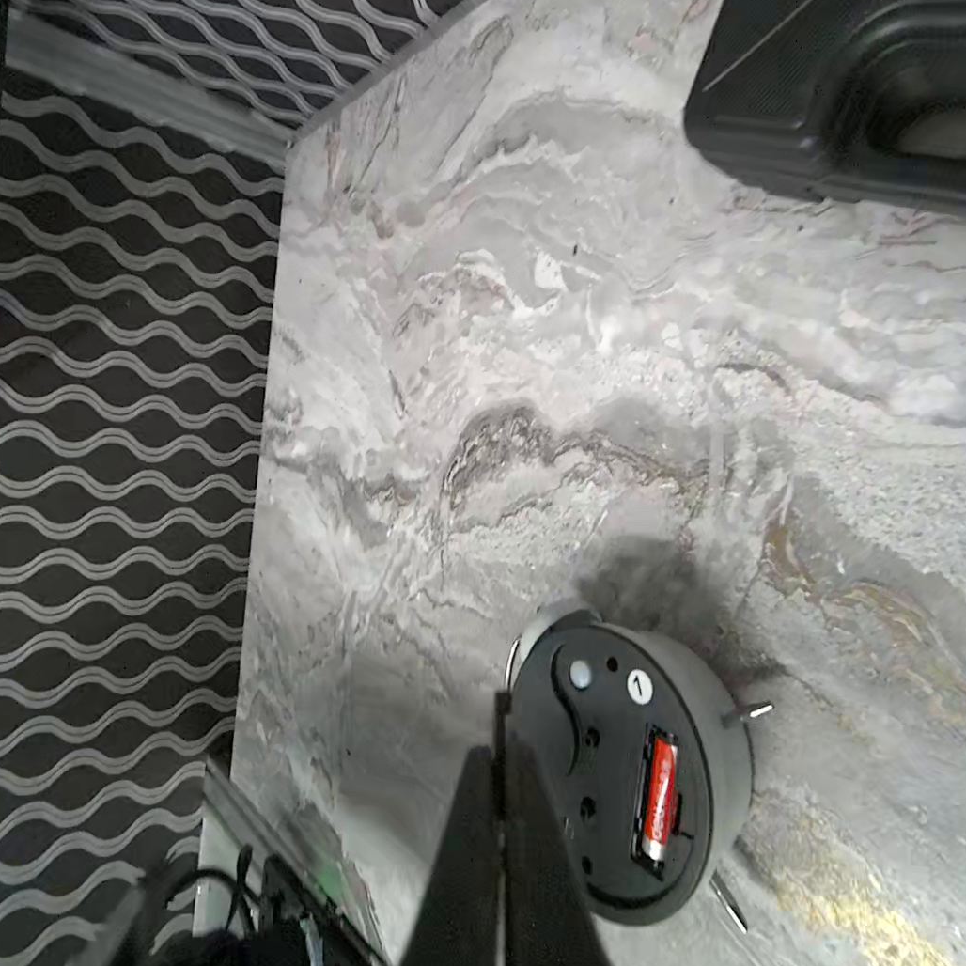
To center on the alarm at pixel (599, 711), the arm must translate right.
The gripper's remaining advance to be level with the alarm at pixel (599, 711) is 147 mm.
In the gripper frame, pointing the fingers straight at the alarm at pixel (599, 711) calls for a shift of 41 mm right and 156 mm down.
